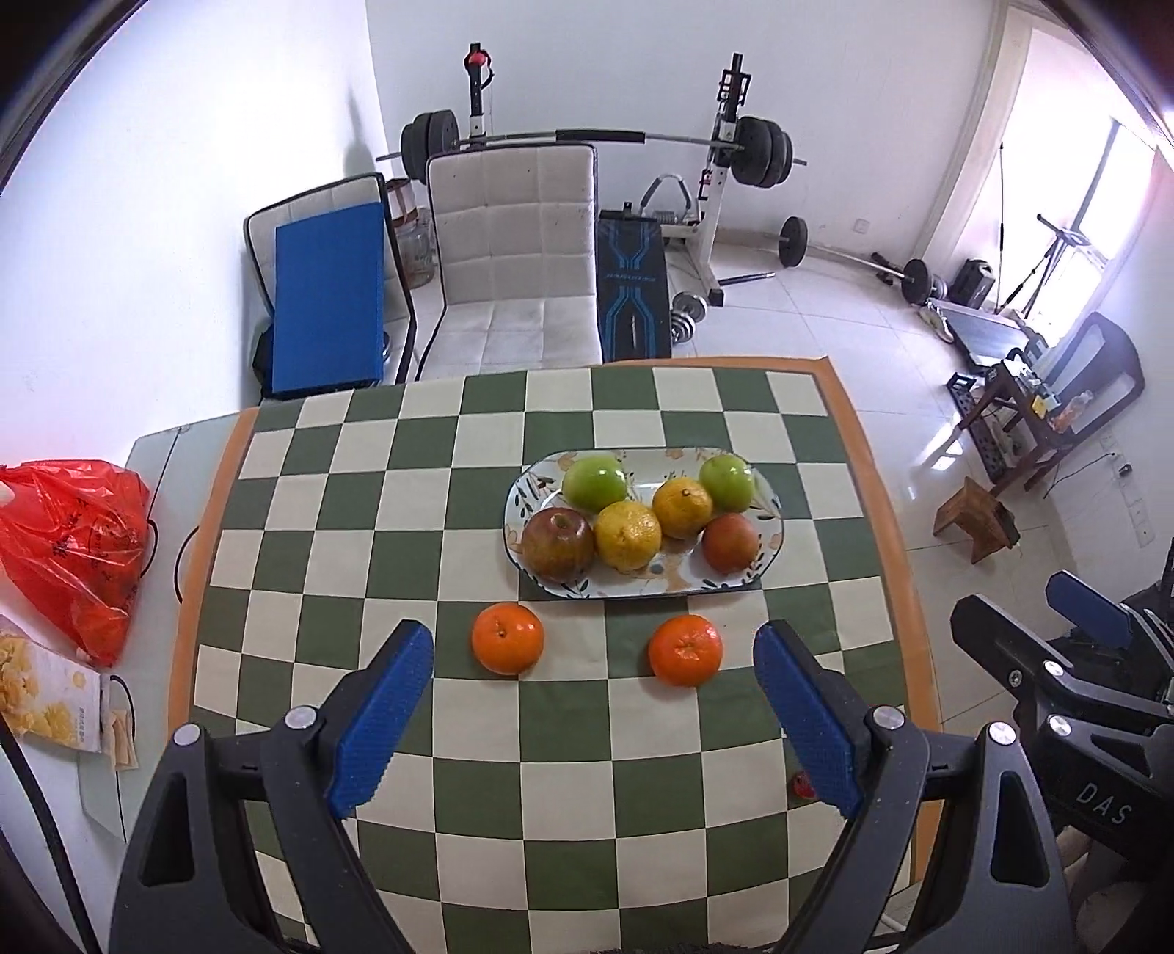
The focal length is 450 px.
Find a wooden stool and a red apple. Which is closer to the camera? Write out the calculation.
Wooden stool: pixel (976, 518), depth ≈ 108.3 cm
Red apple: pixel (558, 544), depth ≈ 37.2 cm
Compare the depths: 37.2 < 108.3
Closer to the camera: red apple
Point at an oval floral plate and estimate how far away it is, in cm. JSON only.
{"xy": [771, 540], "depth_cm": 42.2}
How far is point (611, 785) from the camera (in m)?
0.33
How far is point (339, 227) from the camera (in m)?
0.77
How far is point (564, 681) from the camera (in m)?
0.38
